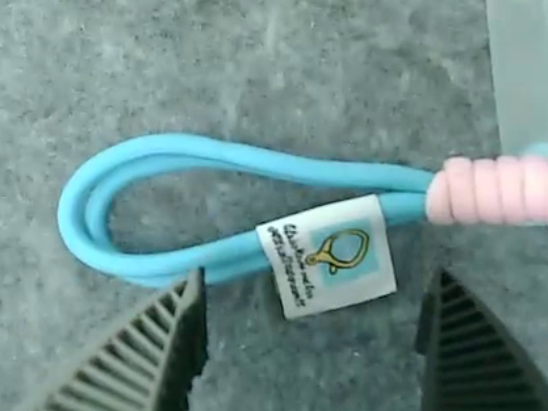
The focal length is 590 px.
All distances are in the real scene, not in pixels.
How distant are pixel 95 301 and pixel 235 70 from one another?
7.4cm

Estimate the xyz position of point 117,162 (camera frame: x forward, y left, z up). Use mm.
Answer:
(151, 40, 11)

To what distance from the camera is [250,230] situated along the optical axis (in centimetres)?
15.6

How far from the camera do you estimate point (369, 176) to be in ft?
0.48

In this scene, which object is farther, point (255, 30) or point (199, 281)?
point (255, 30)

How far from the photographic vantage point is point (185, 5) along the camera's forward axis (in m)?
0.17

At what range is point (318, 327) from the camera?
0.491ft

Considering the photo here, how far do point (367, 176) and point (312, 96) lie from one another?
3.1cm

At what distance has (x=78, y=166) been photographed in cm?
16.4

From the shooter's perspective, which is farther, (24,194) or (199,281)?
(24,194)

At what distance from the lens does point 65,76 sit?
6.67 inches

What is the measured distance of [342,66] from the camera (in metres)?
0.16

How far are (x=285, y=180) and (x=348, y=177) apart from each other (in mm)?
19

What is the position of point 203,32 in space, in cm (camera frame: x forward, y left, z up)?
(16.9, 2.0, 4.9)

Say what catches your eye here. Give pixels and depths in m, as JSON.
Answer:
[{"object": "small tag", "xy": [326, 255], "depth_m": 0.144}, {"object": "pink wrap", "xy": [506, 192], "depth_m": 0.134}]

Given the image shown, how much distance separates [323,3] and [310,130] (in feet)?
0.12

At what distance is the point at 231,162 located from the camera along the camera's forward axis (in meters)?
0.15
